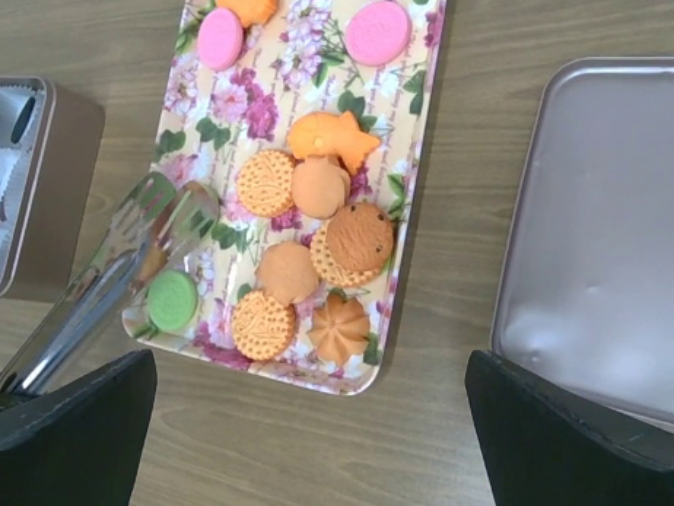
The distance between the lens and the surface at 404,117 is 0.37m.
The camera depth at the surface at 460,178 is 0.35m.
Seen from the camera, the surface at 390,325 lies at a depth of 0.36m.
The surface at 356,492 is at a depth of 0.35m.
The surface at 350,279 has a depth from the camera of 0.36m.
